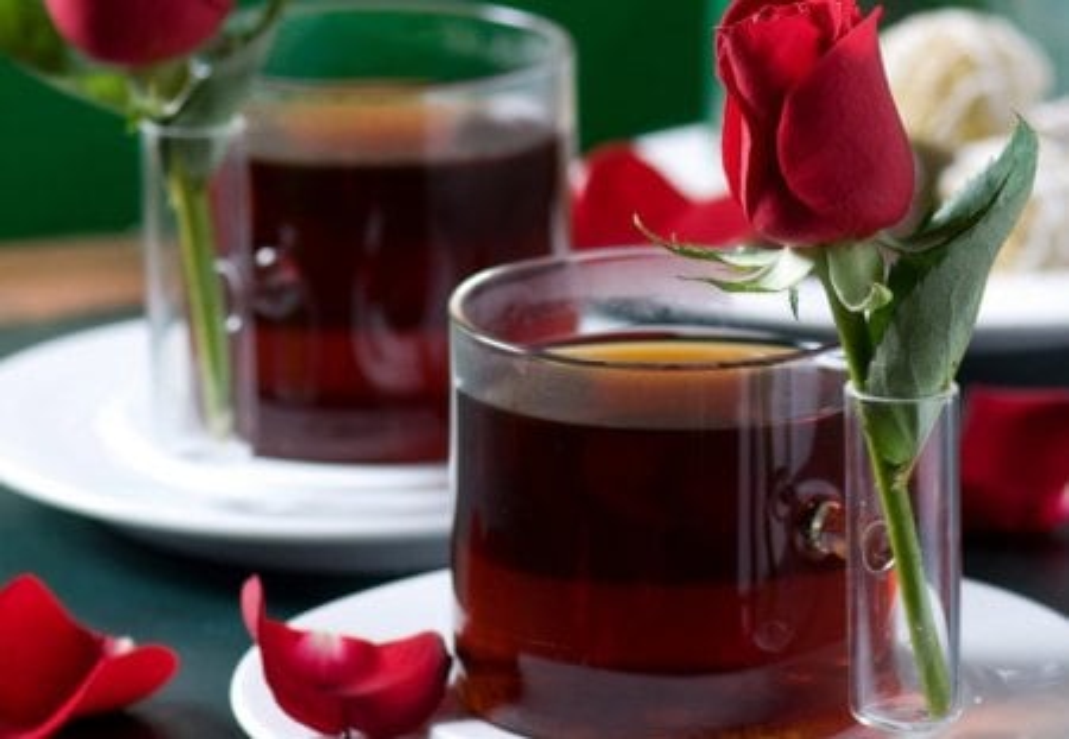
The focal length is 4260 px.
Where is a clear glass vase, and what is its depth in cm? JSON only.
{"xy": [903, 561], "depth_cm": 83.9}
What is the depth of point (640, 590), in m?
0.864
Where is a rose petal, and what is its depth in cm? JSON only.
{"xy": [846, 143], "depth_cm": 78.5}
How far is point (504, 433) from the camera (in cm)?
87.9
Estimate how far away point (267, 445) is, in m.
1.080
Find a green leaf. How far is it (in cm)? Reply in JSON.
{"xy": [949, 279], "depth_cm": 81.4}
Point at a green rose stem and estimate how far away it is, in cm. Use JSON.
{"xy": [896, 512], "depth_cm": 83.5}
